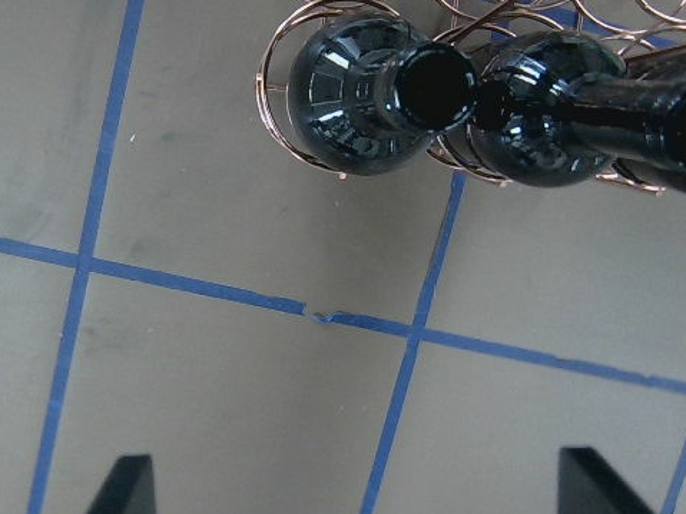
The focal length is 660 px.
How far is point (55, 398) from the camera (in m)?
0.46
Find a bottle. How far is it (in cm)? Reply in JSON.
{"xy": [403, 70], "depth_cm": 19.9}
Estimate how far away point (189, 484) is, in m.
0.48
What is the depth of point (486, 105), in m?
0.30
